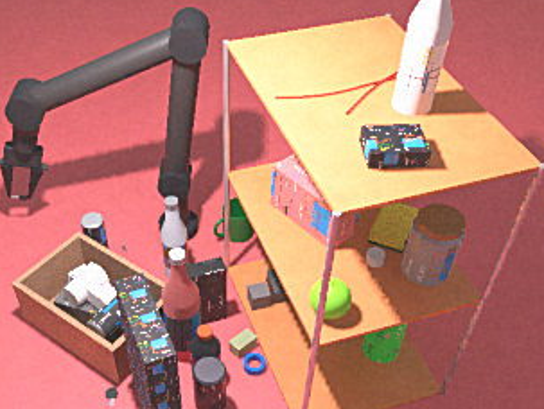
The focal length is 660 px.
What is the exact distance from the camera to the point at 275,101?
3.487 feet

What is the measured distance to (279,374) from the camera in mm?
1370

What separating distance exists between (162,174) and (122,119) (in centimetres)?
58.4

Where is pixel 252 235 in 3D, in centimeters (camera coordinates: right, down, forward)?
(-5.2, 8.1, 167.9)

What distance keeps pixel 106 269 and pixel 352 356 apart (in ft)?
1.942

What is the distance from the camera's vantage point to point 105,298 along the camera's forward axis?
136.0cm

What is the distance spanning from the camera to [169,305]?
126.6 cm

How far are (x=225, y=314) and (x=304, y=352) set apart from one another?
0.198 m

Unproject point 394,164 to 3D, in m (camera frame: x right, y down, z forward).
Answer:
(0.169, -0.055, 0.944)

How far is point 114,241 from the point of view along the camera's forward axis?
1650 millimetres

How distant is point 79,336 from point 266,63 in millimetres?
659

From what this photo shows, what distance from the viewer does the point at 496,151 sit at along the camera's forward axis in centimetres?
98.8

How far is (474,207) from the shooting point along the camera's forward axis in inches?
71.27

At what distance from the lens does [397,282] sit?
3.888 ft

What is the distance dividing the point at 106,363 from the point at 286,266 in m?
0.436

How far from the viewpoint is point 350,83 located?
3.642 ft

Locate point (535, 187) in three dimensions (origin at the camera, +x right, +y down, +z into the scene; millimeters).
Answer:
(380, -22, 987)
